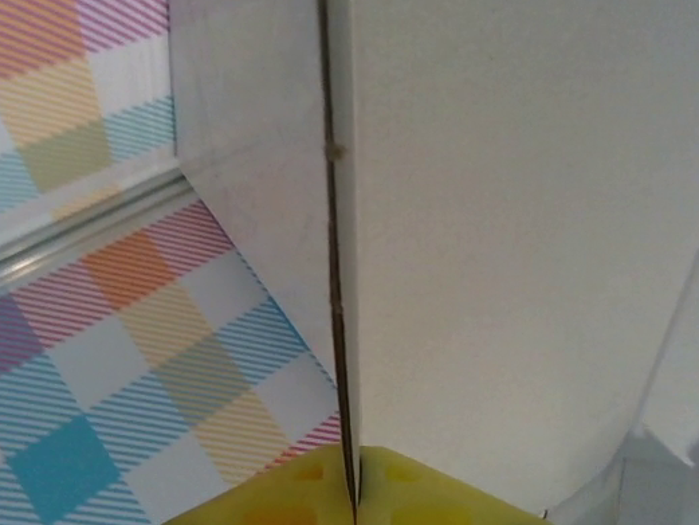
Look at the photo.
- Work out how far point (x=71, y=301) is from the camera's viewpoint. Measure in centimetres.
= 64.4
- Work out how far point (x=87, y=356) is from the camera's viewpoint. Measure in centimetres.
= 62.4
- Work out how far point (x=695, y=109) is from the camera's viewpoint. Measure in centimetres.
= 12.9
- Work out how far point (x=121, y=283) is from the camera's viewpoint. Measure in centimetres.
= 66.8
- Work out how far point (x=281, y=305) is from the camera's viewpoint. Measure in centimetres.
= 63.7
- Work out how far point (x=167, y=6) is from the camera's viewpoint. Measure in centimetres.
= 48.2
